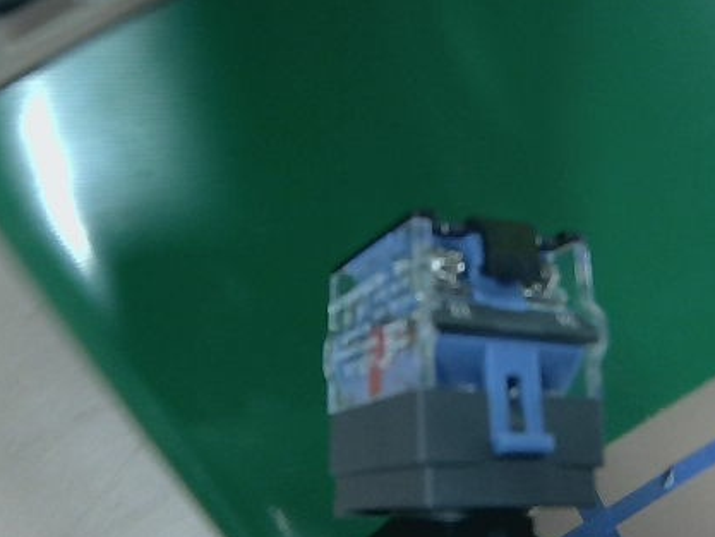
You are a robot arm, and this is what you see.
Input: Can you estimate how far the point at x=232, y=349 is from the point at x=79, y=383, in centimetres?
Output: approximately 7.2 cm
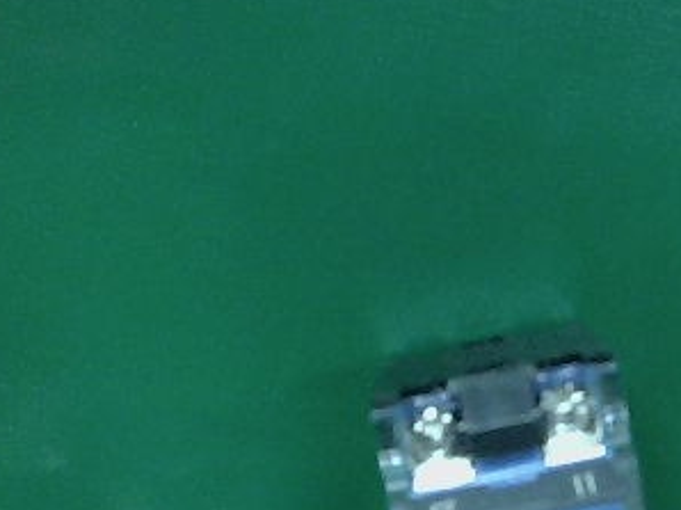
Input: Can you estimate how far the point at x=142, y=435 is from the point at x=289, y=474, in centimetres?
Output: approximately 2.1 cm
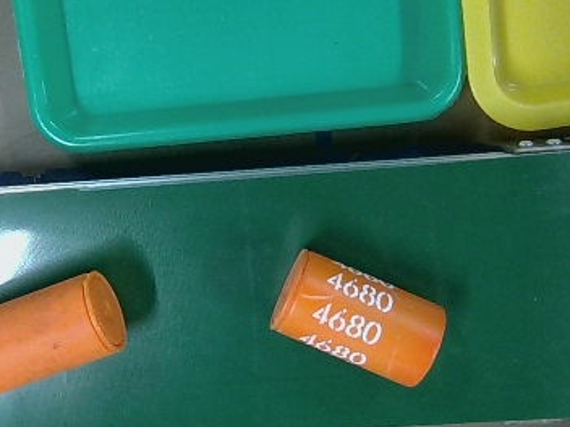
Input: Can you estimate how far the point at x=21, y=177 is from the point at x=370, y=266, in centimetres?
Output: approximately 22.4 cm
